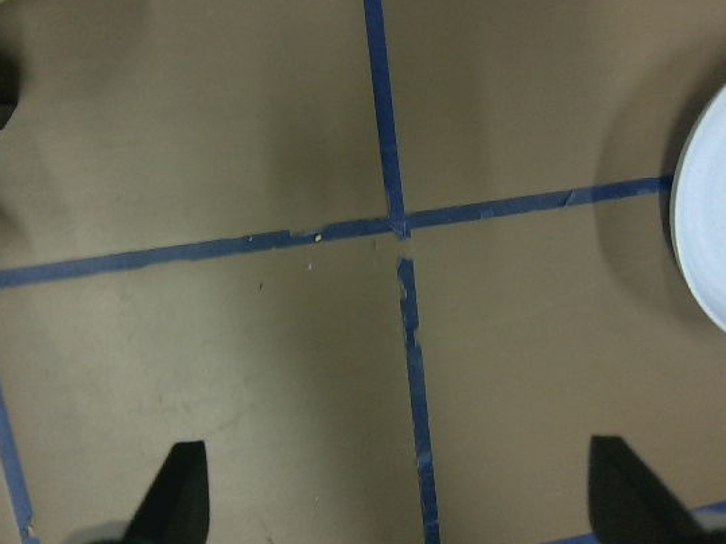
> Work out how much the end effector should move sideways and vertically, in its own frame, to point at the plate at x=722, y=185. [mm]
Right: 233 mm / up: 61 mm
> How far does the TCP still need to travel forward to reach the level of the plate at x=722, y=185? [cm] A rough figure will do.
Approx. 25 cm
